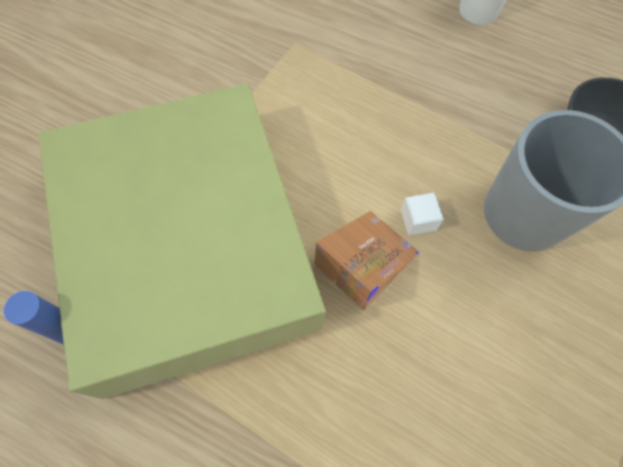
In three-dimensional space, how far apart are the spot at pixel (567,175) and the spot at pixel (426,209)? Approx. 133 mm
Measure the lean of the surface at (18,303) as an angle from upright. Approx. 90°
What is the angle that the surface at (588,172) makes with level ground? Approx. 86°
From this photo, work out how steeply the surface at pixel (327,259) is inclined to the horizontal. Approx. 89°
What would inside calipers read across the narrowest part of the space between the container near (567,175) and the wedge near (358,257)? Approx. 71 mm
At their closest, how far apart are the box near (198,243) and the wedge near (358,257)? Approx. 11 mm
